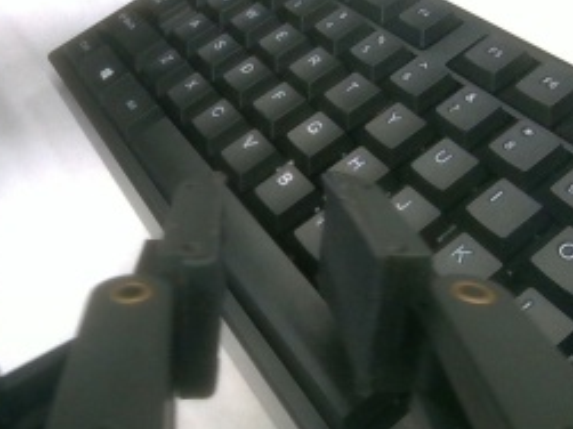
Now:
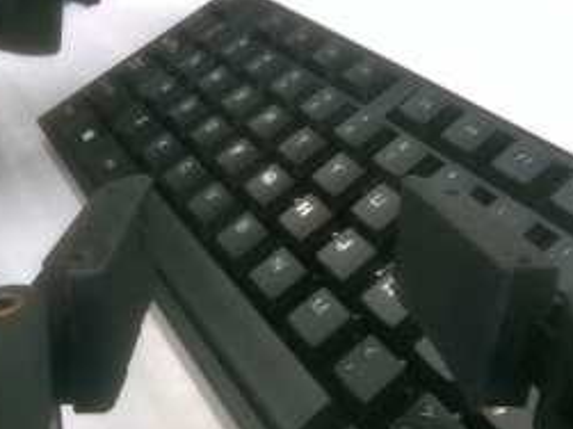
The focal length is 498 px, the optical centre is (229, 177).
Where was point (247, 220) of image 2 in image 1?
[290, 172]
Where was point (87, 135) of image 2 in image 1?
[105, 74]
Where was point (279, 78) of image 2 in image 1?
[325, 18]
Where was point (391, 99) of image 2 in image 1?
[454, 45]
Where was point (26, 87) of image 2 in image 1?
[34, 21]
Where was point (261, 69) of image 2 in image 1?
[303, 7]
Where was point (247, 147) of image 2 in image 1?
[288, 92]
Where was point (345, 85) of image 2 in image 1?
[401, 28]
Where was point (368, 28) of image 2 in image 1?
out of view
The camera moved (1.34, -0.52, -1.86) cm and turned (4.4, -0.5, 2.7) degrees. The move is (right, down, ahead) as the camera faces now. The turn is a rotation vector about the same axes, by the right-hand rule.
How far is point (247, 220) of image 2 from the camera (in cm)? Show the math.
Match in image 1: (290, 172)
Lens distortion: small
Corrected for the turn = (290, 172) rotated by (-4.4, 0.5, -2.7) degrees = (295, 207)
Disparity in x = 295 - 247 = 48 px
Pixels from centre = 295 - 229 = 66 px
Depth = (focal length * move right - pixels from centre * move ahead) / disparity = (498 * 1.34 - 66 * (-1.86)) / 48 = (667.32 - (-122.76)) / 48 = 790.08 / 48 = 16.5 cm
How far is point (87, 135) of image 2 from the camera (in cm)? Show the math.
Match in image 1: (105, 74)
Lens distortion: small
Corrected for the turn = (105, 74) rotated by (-4.4, 0.5, -2.7) degrees = (107, 119)
Disparity in x = 107 - 87 = 20 px
Pixels from centre = 107 - 229 = -122 px
Depth = (focal length * move right - pixels from centre * move ahead) / disparity = (498 * 1.34 - (-122) * (-1.86)) / 20 = (667.32 - 226.92) / 20 = 440.4 / 20 = 22.0 cm
